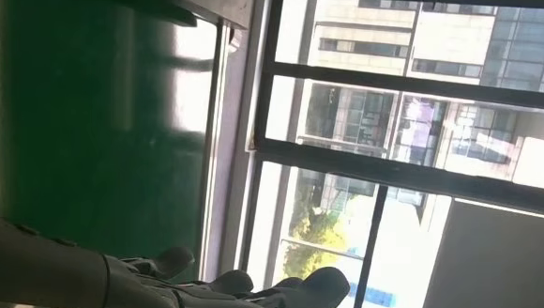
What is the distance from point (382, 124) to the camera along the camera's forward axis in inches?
108.31

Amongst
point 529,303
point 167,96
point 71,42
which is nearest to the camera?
point 71,42

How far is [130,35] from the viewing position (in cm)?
55.8

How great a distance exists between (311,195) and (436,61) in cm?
118.8

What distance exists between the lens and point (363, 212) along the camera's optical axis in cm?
285.3

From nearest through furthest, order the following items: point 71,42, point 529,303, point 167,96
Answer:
1. point 71,42
2. point 167,96
3. point 529,303

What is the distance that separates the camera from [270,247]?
3081 millimetres

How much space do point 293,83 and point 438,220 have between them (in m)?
1.335

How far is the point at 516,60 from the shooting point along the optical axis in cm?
250.1

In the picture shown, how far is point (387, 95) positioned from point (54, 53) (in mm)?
2518

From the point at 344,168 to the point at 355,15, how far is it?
1.020 m

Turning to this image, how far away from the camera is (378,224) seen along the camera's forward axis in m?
2.830

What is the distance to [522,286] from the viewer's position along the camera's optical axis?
2.360 m

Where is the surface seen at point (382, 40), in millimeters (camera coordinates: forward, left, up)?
(2746, -709, 733)

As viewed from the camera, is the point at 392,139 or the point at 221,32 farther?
the point at 392,139

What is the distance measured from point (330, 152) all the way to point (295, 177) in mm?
338

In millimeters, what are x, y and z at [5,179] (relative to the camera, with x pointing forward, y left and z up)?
(404, 284, -27)

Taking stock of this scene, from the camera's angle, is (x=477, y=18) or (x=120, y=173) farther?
(x=477, y=18)

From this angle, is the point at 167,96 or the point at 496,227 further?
the point at 496,227

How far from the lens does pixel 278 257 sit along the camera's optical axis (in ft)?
10.089

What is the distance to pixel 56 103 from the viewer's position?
0.453 metres

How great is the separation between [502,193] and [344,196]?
93.9cm

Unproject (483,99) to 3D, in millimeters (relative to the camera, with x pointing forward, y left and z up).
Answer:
(2558, -1262, 326)
